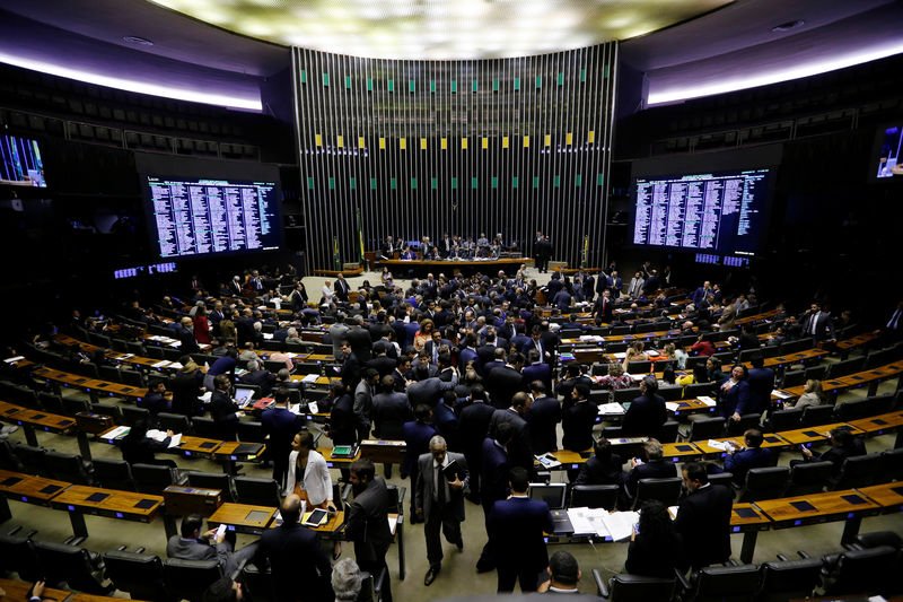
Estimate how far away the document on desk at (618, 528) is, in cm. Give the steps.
Edge pixels: (602, 520), (638, 520)
True size: about 28.6 cm
Size in pixels = 638 - 602 = 36 px
Focal length: about 440 px
Distance = focal length * true size / size in pixels = 440 * 28.6 / 36 = 349.6 cm
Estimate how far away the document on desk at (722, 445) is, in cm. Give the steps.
Edge pixels: (707, 442), (735, 448)
True size: about 30.2 cm
Size in pixels = sqrt((735 - 707)^2 + (448 - 442)^2) = 29 px
Distance = focal length * true size / size in pixels = 440 * 30.2 / 29 = 458.2 cm
